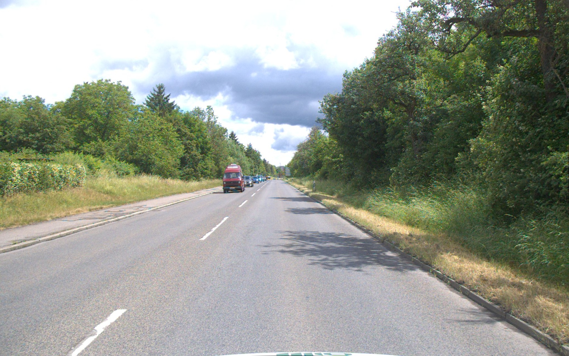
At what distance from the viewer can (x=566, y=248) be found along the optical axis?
745 centimetres

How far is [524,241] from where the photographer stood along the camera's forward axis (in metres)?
8.87

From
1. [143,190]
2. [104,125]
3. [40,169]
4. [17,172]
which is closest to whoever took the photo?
[17,172]

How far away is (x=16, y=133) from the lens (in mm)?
46639

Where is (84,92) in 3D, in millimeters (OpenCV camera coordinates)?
(-29006, -11199, 67877)

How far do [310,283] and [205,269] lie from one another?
190 centimetres

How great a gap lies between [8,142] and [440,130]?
137 ft

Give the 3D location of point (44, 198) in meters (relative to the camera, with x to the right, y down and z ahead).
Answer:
(-11.81, 1.09, 23.09)

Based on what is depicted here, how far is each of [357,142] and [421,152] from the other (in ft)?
27.6

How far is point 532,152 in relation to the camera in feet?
37.2

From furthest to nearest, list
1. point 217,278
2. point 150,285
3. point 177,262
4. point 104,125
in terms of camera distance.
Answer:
1. point 104,125
2. point 177,262
3. point 217,278
4. point 150,285

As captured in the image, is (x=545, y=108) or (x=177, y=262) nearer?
(x=177, y=262)

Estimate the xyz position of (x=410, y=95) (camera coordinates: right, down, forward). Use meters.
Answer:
(5.22, -3.27, 20.69)

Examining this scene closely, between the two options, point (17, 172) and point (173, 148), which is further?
point (173, 148)

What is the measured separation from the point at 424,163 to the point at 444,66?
4753 mm

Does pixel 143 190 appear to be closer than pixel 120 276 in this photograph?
No

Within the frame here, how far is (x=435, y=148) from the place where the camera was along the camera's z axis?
20.6 metres

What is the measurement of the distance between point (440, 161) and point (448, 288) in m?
14.3

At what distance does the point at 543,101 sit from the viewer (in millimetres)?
11389

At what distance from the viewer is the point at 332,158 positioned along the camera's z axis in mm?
45234

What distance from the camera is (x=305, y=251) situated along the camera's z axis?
9.66m

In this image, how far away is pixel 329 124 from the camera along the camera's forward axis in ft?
105

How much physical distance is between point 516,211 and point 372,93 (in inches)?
397
